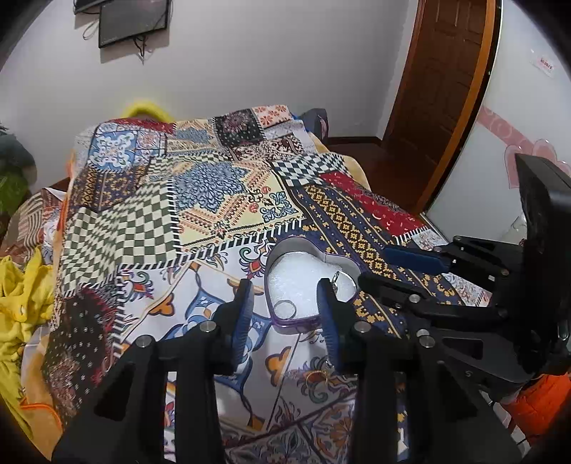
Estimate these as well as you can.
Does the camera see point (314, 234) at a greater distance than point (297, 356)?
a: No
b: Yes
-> b
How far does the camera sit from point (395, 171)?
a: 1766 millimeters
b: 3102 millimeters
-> a
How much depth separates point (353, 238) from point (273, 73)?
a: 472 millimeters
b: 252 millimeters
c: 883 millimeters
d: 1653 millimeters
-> c
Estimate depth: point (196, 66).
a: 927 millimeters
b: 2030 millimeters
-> a
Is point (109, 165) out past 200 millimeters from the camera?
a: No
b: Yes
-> b
